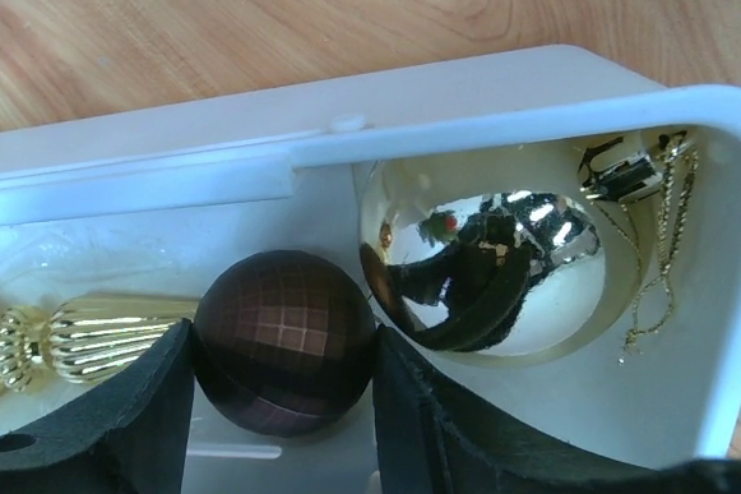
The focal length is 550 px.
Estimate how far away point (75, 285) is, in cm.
18.5
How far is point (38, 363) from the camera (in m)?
0.18
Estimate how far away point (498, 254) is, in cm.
10.2
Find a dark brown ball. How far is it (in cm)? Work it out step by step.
Position in the image: (283, 314)
Endpoints: (285, 250), (285, 435)
Size in pixels = 435 - 250 = 185 px
Actual size ~ 4.5 cm
Distance = focal length * actual size / size in pixels = 550 * 4.5 / 185 = 13.4 cm
